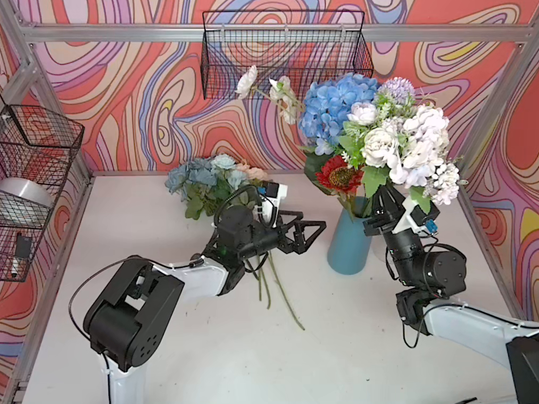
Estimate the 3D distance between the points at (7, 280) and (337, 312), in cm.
69.3
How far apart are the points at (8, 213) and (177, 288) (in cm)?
42.8
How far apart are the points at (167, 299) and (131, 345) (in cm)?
7.2
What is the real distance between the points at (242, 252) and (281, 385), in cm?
30.9
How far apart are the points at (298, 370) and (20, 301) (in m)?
0.631
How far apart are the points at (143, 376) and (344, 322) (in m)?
0.500
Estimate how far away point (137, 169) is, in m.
1.265
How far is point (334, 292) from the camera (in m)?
0.971
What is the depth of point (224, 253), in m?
0.766
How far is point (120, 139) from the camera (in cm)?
118.5
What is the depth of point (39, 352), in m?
0.875
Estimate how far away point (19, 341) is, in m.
0.929
